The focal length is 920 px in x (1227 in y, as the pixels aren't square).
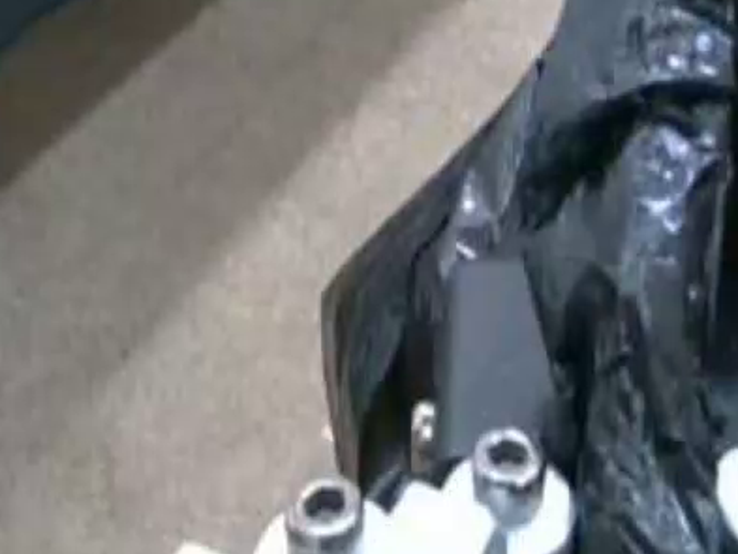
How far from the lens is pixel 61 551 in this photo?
53.6cm

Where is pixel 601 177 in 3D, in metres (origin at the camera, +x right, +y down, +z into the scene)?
(0.031, -0.010, 0.117)

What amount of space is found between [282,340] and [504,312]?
514 mm

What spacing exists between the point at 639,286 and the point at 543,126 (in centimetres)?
2.8

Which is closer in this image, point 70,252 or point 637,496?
point 637,496

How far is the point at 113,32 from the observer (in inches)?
30.25

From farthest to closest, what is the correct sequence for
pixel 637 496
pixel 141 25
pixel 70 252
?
pixel 141 25, pixel 70 252, pixel 637 496

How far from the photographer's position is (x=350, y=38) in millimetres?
800

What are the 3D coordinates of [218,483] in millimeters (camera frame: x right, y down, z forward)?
(-86, 91, 563)

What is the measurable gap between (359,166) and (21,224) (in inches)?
9.33

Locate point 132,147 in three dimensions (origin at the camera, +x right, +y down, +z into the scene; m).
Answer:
(-0.170, -0.072, 0.704)

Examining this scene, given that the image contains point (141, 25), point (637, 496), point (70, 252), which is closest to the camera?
point (637, 496)

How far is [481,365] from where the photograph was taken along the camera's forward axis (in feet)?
0.356

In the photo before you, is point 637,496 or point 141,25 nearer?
point 637,496

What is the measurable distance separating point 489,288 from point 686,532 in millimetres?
35

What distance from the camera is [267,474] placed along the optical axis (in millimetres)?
570

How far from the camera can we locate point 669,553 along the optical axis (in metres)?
0.093

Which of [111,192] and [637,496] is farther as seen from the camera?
[111,192]

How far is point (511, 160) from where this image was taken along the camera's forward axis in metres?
0.130

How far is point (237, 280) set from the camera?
0.646 m

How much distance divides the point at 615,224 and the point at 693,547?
0.102ft

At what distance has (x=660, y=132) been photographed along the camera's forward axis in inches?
4.44

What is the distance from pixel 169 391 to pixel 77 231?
122 mm
